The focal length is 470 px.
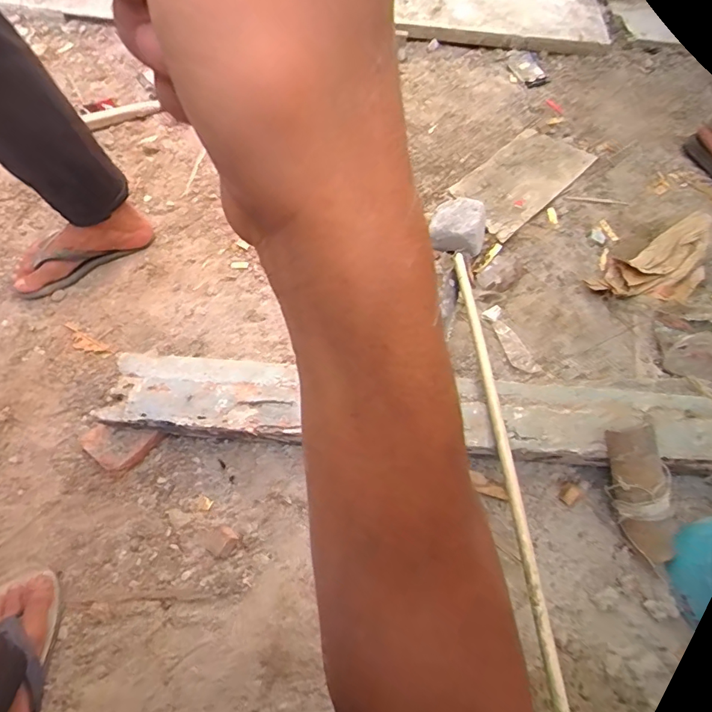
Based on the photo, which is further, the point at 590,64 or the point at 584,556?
the point at 590,64

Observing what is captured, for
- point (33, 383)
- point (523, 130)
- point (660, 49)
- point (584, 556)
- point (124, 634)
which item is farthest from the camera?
point (660, 49)

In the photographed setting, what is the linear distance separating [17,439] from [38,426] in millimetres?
33

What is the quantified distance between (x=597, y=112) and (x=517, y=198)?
0.42 metres

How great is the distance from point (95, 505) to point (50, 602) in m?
0.12

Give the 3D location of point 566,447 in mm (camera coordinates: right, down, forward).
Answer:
(295, 129, 658)

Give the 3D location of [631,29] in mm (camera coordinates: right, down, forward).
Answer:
(752, -889, 1280)

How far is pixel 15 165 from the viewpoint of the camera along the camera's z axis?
667 mm

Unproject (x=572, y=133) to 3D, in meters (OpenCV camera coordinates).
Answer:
(0.512, -0.525, 1.110)

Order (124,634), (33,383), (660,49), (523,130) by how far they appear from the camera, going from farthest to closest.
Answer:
1. (660,49)
2. (523,130)
3. (33,383)
4. (124,634)

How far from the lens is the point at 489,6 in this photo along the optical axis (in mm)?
1314

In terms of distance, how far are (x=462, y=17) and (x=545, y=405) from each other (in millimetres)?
1167

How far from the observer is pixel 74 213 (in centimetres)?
76.1

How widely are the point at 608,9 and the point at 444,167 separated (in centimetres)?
81.5

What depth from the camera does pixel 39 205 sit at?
36.75 inches

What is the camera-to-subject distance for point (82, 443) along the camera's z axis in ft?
2.24

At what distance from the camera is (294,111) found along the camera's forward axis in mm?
89

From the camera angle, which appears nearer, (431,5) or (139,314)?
(139,314)

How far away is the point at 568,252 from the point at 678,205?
0.29m

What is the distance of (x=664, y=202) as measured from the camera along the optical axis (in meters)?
0.98

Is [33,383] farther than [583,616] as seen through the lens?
Yes

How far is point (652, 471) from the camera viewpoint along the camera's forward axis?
0.60 m

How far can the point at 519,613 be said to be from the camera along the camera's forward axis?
574 mm
